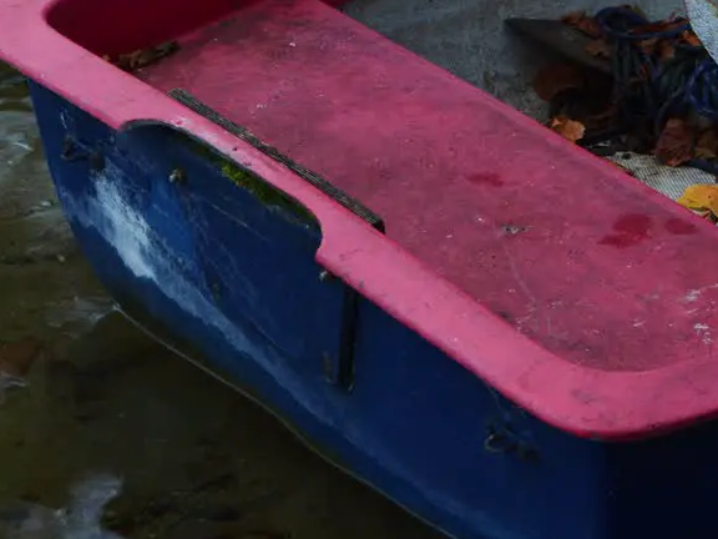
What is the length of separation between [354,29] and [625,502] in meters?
1.37

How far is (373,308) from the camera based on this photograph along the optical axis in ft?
9.04

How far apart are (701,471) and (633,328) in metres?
0.32

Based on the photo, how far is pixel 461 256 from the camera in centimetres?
300

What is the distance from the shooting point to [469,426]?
2701 millimetres

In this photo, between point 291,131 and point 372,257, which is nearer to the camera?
point 372,257

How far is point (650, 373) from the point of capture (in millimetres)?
2447

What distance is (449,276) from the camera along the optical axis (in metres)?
2.95

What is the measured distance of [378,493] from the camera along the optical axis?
3.27 metres

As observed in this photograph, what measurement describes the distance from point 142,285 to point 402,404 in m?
0.77

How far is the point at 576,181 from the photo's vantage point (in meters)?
3.17

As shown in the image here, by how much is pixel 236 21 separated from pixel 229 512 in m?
0.97

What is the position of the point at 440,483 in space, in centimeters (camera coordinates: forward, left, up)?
(287, -13, -33)

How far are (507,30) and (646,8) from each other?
357 millimetres

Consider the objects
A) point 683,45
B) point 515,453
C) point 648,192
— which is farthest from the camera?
point 683,45

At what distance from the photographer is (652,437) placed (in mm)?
2415

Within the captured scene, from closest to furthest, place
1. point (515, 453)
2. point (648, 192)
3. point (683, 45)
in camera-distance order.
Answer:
point (515, 453) < point (648, 192) < point (683, 45)

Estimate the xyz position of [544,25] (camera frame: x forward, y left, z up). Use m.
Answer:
(3.92, -0.39, 0.51)

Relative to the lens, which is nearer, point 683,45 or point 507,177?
point 507,177

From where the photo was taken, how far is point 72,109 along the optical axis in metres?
3.25

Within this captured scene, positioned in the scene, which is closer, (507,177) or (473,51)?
(507,177)

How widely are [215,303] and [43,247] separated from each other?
2.90ft

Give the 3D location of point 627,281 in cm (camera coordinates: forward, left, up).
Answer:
(291, -42, -2)
